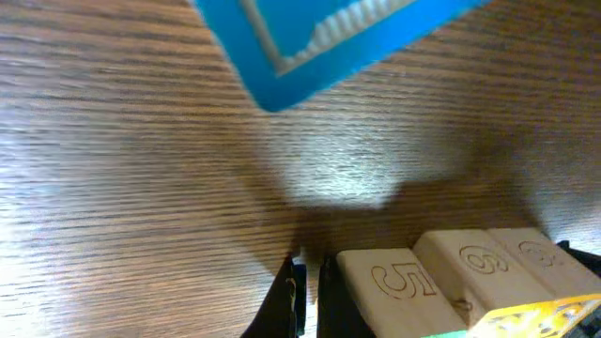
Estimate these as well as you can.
checking depth order, pixel [171, 312] or pixel [159, 167] nearer the camera?
Answer:
Closer: pixel [159, 167]
What's the z-distance of pixel [506, 275] from the camera?
Answer:
The camera is 10 cm from pixel [506, 275].
Measure pixel [380, 303] to pixel [242, 128], straight line.
Answer:
roughly 6 cm
Tell me if pixel [242, 128] is beyond 10 cm from the camera. True or false?
Answer:
False.
What depth would a depth sensor at the camera report for pixel [258, 148]?
Answer:
7 cm.
